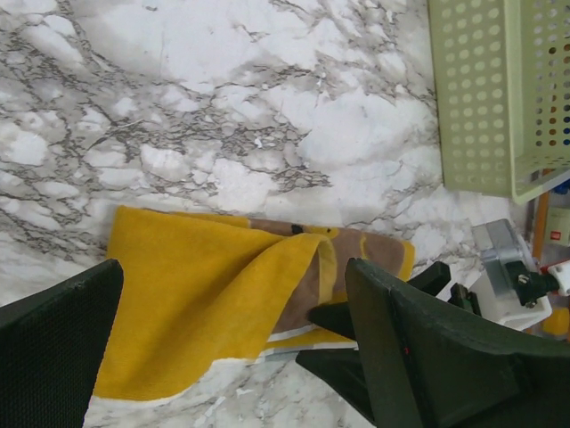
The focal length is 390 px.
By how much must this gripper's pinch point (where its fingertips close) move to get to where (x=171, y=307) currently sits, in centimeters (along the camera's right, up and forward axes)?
(-6.3, -4.8, 12.8)

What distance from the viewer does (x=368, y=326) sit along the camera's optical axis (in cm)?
12.7

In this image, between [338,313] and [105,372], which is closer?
[105,372]

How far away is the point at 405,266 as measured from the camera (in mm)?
425

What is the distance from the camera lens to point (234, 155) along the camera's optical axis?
31.7 cm

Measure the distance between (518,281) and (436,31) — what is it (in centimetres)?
30.2

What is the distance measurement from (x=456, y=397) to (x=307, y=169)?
0.976 ft

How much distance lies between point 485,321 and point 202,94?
25.9cm

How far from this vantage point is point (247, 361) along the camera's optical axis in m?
0.346

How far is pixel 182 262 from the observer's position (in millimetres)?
277

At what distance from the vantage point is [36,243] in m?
0.238

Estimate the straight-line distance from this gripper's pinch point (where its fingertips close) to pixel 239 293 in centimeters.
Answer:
14.4

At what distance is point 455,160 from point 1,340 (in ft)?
1.549

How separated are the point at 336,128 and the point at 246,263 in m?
0.162

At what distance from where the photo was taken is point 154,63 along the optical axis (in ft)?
0.889

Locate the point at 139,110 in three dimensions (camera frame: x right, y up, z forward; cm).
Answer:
(-10.4, 7.4, 26.8)

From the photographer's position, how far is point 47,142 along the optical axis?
9.31 inches

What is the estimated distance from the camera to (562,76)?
525 mm

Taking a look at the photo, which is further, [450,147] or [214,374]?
[450,147]

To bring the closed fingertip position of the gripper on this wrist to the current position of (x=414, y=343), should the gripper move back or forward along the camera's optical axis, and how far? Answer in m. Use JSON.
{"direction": "back", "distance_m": 0.054}

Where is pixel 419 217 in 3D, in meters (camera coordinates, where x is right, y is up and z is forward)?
(0.157, -0.004, 0.468)

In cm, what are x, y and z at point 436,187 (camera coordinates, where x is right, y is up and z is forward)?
(18.1, 3.1, 48.0)

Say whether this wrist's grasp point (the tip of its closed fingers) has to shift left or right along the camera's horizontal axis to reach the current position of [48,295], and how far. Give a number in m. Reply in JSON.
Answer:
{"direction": "left", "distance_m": 0.042}

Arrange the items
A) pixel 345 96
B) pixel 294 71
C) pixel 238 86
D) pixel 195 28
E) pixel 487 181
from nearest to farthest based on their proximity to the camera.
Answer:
pixel 195 28, pixel 238 86, pixel 294 71, pixel 345 96, pixel 487 181

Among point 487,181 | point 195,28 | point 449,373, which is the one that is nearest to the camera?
point 449,373

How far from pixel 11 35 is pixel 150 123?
0.318 ft

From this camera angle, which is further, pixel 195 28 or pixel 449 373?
pixel 195 28
